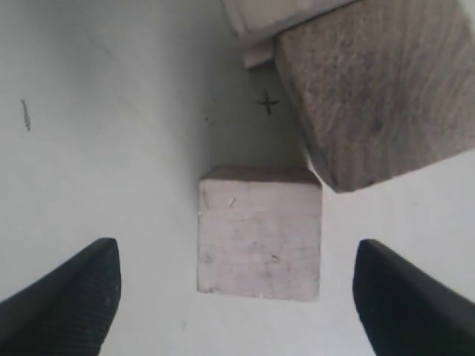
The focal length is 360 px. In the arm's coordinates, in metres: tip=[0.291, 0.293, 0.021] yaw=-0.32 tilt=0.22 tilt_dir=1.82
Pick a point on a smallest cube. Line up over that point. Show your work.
Smallest cube: at (260, 233)
Spot straight below the gripper: (241, 266)
Offset right in the picture ≈ 0.006 m
Offset up in the picture ≈ 0.011 m
Picture right, in the arm's axes = (cos(yaw), sin(yaw)) = (cos(-0.32), sin(-0.32)) = (0.949, -0.315)
Picture up, in the arm's axes = (-sin(yaw), cos(yaw)) = (0.315, 0.949)
Move = offset right * picture right + offset up * picture up = 0.006 * (0.949, -0.315) + 0.011 * (0.315, 0.949) = (0.009, 0.009) m
New position = tip + move = (0.291, 0.293) + (0.009, 0.009) = (0.300, 0.302) m
Distance to move = sqrt(0.009^2 + 0.009^2) = 0.013 m
Lined up before moving (within 0.02 m)? 0.013 < 0.02, so yes
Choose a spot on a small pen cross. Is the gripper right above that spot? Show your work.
Small pen cross: at (266, 101)
Spot straight below the gripper: (241, 266)
Offset right in the picture ≈ 0.005 m
Offset up in the picture ≈ 0.053 m
Picture right, in the arm's axes = (cos(yaw), sin(yaw)) = (cos(-0.32), sin(-0.32)) = (0.949, -0.315)
Picture up, in the arm's axes = (-sin(yaw), cos(yaw)) = (0.315, 0.949)
Move = offset right * picture right + offset up * picture up = 0.005 * (0.949, -0.315) + 0.053 * (0.315, 0.949) = (0.021, 0.049) m
New position = tip + move = (0.291, 0.293) + (0.021, 0.049) = (0.312, 0.342) m
Distance to move = sqrt(0.021^2 + 0.049^2) = 0.053 m
Lined up (within 0.02 m)? 0.053 >= 0.02, so no
